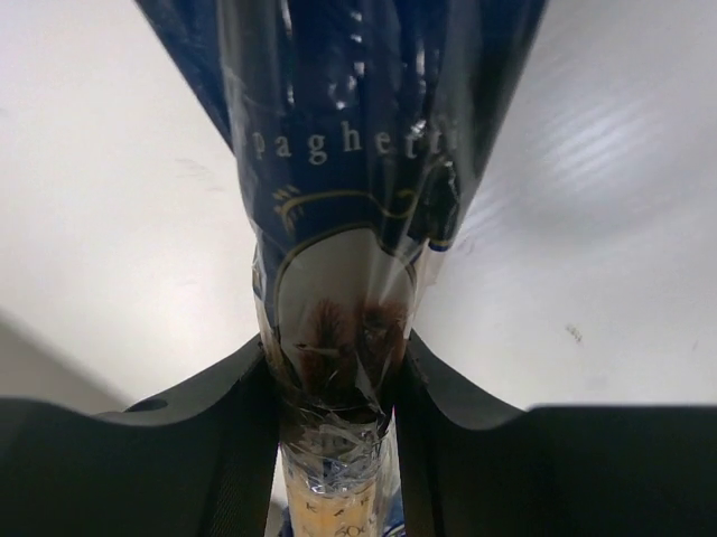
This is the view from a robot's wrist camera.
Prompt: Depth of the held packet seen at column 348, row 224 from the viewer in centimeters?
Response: That's 7.6 centimeters.

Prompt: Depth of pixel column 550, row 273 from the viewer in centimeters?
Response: That's 20.2 centimeters.

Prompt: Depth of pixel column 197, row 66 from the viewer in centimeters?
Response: That's 7.4 centimeters.

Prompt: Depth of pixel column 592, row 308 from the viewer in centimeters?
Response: That's 20.8 centimeters.

